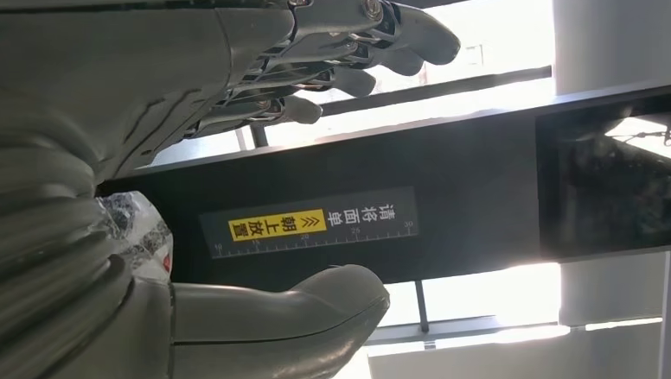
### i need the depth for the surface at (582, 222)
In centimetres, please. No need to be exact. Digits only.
30

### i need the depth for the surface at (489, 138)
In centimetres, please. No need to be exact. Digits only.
29

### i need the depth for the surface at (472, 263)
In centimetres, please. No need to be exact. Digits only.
33

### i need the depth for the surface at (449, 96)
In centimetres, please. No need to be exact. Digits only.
199

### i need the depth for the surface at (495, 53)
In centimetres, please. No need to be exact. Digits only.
189

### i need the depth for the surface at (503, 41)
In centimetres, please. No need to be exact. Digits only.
186

